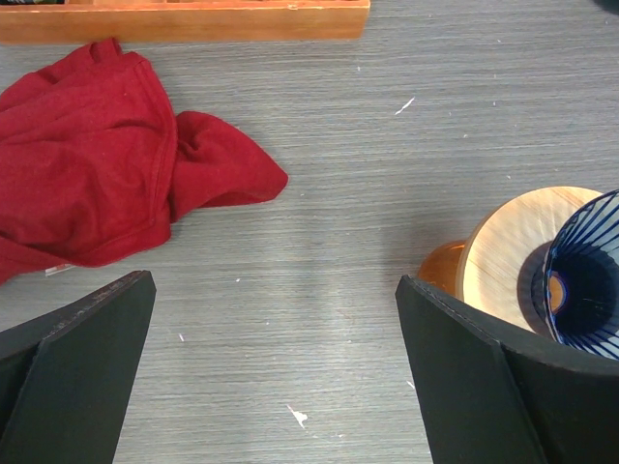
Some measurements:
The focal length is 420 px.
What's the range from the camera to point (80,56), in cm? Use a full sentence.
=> The distance between the lens and point (80,56) is 35.6 cm.
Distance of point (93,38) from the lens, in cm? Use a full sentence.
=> The estimated depth of point (93,38) from the camera is 37.2 cm.
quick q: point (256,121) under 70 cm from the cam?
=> Yes
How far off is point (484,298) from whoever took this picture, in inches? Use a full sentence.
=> The camera is separated from point (484,298) by 9.2 in.
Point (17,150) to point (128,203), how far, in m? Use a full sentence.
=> distance from point (17,150) to point (128,203) is roughly 0.091 m
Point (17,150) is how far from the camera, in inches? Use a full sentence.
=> Seen from the camera, point (17,150) lies at a depth of 12.1 in.
